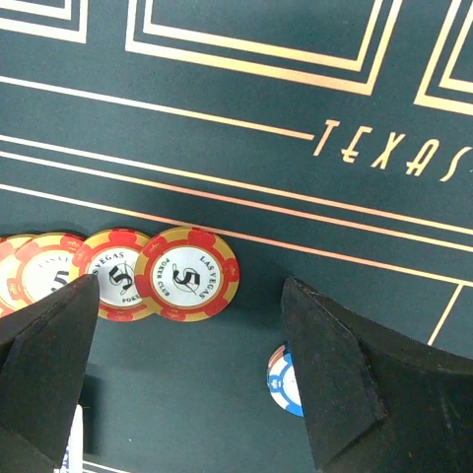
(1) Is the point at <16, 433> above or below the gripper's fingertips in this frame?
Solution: Below
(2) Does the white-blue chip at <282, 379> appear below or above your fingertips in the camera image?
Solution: Below
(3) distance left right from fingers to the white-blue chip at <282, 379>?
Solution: Right: 3.8 cm
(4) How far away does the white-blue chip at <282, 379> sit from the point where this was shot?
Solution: About 16.0 cm
